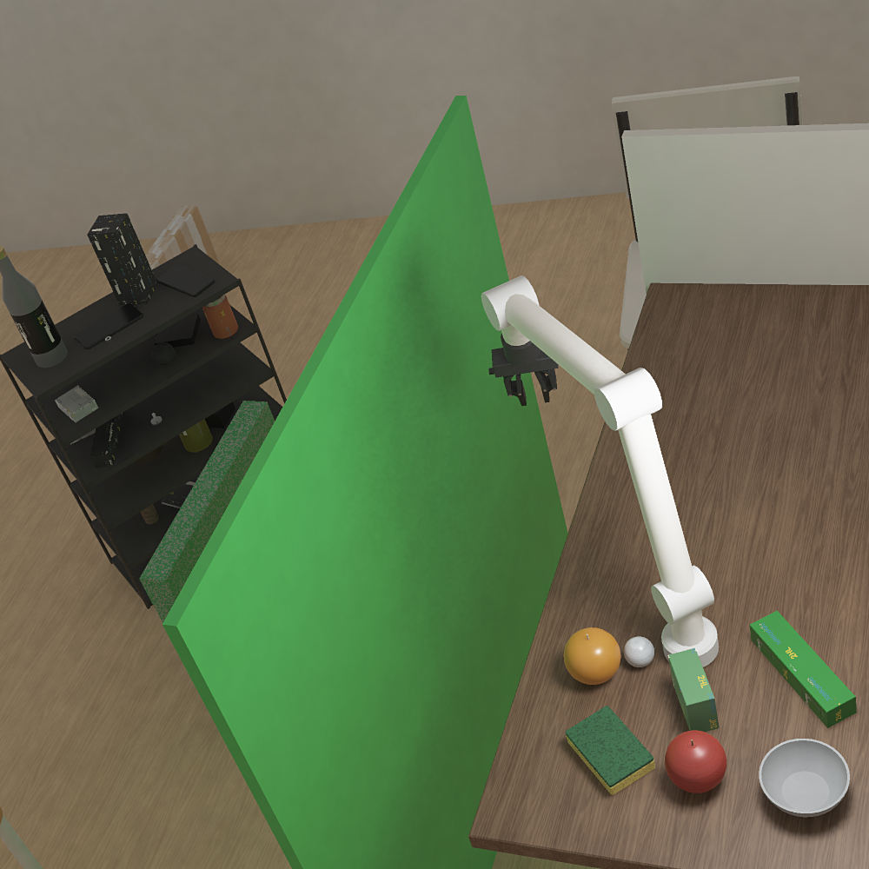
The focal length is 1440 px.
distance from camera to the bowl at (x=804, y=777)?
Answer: Looking through the camera, the bowl at (x=804, y=777) is about 1.83m away.
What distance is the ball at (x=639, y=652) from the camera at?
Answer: Along the camera's viewing axis, the ball at (x=639, y=652) is 1.99m out.
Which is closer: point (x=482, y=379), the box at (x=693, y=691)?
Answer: Of point (x=482, y=379) and the box at (x=693, y=691), the lower depth value goes to the box at (x=693, y=691).
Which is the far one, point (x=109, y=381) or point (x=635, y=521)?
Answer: Between point (x=109, y=381) and point (x=635, y=521), the object deeper in the scene is point (x=109, y=381).
